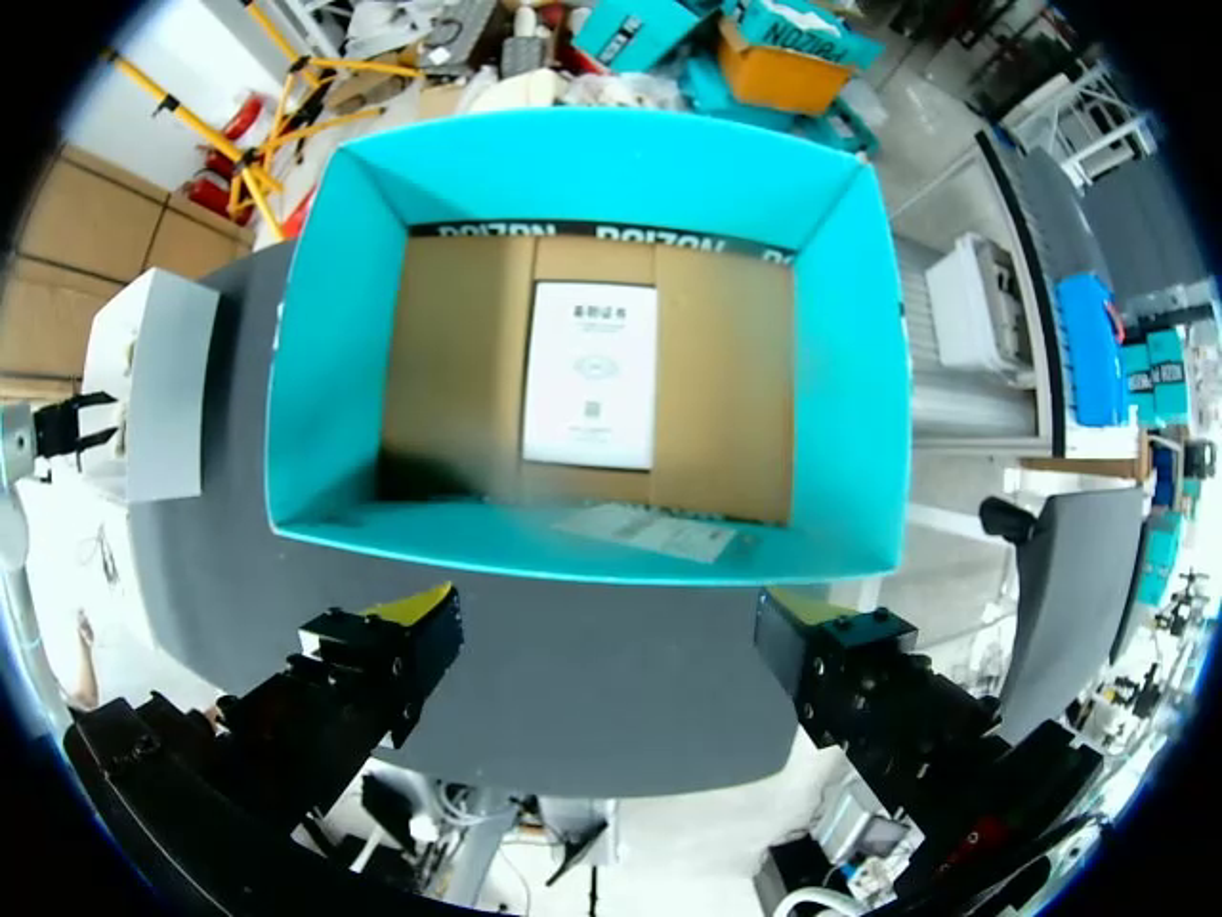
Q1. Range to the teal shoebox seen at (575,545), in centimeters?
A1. about 23.5 centimeters

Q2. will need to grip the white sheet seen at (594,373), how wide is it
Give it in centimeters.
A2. about 11.1 centimeters

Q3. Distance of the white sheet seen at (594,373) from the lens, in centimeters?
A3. about 34.5 centimeters

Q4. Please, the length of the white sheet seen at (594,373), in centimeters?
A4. about 16.6 centimeters

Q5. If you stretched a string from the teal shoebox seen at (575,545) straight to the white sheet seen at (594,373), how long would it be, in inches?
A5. about 6.5 inches

